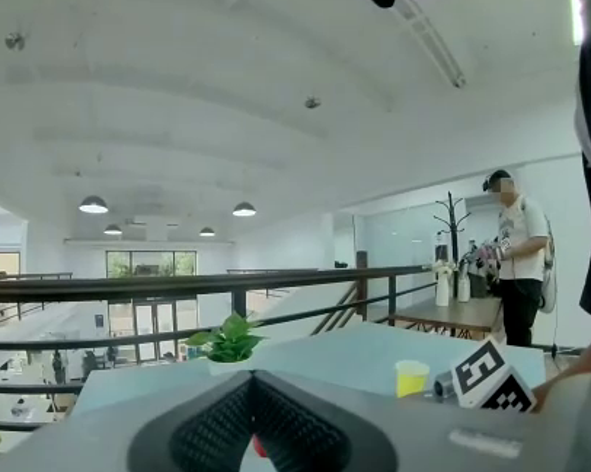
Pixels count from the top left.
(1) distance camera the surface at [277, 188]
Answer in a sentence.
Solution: The distance from the camera to the surface at [277, 188] is 19.4 ft.
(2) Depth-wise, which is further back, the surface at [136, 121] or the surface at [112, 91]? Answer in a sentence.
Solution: Between the surface at [136, 121] and the surface at [112, 91], the more distant from the lens is the surface at [136, 121].
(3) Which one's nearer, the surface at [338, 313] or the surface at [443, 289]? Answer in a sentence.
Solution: Of the surface at [338, 313] and the surface at [443, 289], the one in front from the camera's view is the surface at [443, 289].
